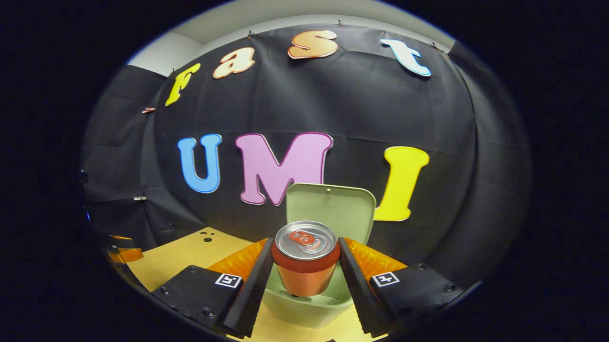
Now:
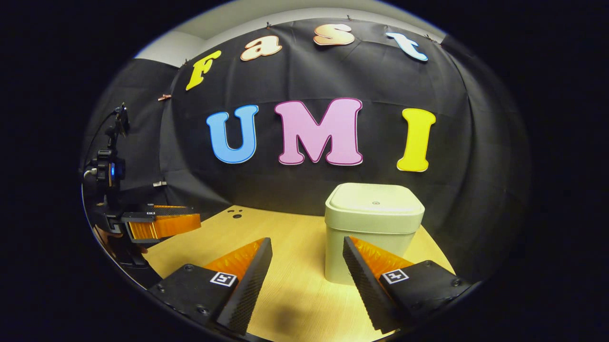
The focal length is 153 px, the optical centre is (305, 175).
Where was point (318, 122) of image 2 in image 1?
[279, 162]
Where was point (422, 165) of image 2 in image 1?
[402, 214]
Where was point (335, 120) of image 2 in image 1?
[298, 161]
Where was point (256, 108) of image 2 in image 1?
[219, 138]
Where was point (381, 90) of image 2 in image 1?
[362, 121]
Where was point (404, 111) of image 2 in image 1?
[388, 151]
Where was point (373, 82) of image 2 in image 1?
[352, 110]
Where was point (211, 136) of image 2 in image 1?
[182, 162]
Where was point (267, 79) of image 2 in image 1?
[233, 104]
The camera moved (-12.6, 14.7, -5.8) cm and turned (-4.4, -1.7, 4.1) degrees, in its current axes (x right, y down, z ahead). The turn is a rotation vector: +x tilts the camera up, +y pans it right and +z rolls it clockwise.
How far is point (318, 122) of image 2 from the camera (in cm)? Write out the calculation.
Match in image 1: (279, 162)
Lens distortion: too large to triangulate
Depth ~ 55.6 cm
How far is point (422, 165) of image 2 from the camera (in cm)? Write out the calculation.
Match in image 1: (402, 214)
Lens distortion: too large to triangulate
Depth ~ 50.3 cm
